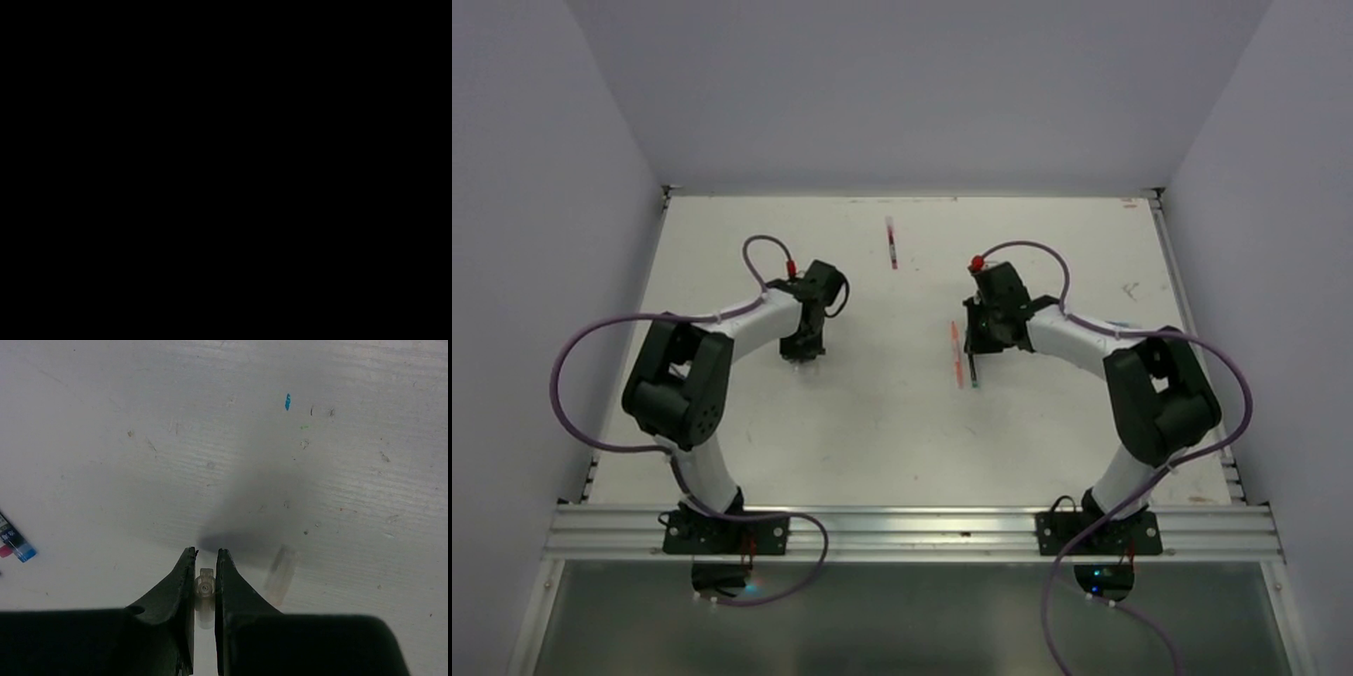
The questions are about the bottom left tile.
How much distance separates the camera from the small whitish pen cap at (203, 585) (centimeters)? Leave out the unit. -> 11.8
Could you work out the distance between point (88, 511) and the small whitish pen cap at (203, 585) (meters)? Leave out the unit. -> 0.094
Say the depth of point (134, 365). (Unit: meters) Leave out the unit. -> 0.122
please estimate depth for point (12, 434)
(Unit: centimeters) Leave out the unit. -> 15.3
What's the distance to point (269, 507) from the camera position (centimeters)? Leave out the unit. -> 13.7
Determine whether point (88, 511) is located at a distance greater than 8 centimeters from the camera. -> Yes
